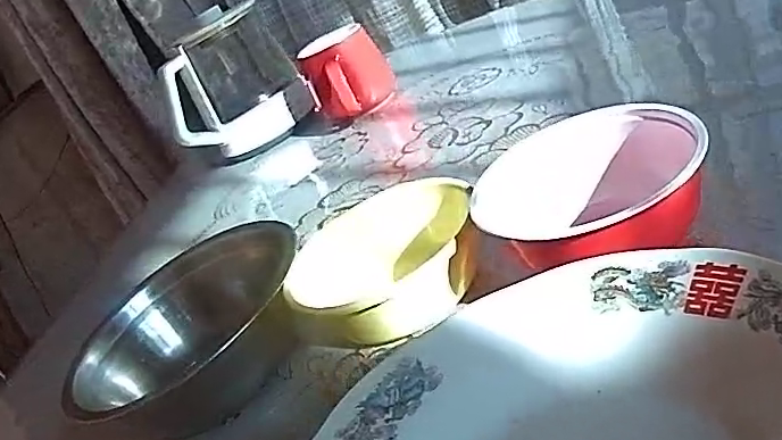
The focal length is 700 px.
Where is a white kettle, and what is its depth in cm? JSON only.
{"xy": [225, 85], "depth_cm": 78.3}
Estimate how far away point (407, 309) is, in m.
0.35
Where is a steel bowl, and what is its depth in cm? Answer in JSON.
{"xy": [185, 335], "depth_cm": 45.2}
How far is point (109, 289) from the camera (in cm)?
66.8
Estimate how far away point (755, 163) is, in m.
0.38
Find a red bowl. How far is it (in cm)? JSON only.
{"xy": [595, 188], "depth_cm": 39.4}
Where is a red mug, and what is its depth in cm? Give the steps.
Pixel: (347, 71)
Edge pixels: (313, 91), (383, 55)
Size in pixels = sqrt((383 - 313)^2 + (91 - 55)^2) = 79 px
Physical size ≈ 8.7 cm
Distance from the camera = focal length * physical size / size in pixels = 700 * 8.7 / 79 = 77.1 cm
